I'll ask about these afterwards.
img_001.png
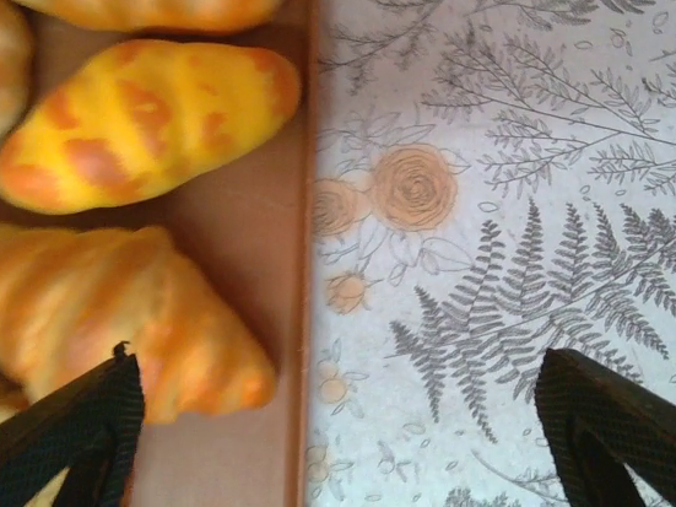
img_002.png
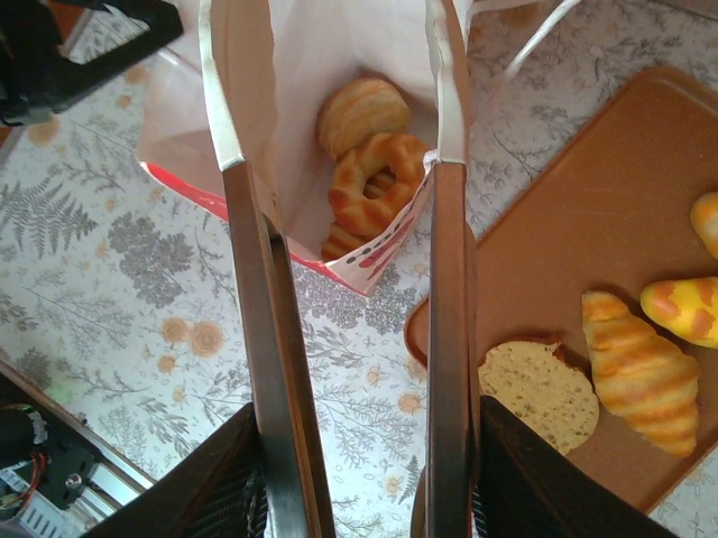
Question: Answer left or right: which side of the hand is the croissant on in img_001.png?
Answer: left

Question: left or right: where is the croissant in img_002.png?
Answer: right

